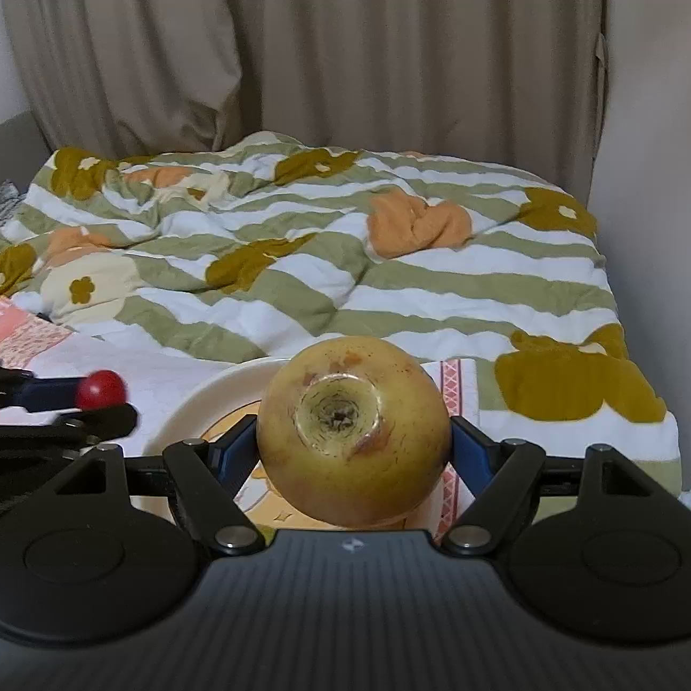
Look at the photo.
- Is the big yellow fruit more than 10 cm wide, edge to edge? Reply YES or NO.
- NO.
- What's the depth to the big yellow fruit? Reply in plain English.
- Close to 11 cm.
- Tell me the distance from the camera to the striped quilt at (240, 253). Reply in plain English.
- Approximately 75 cm.
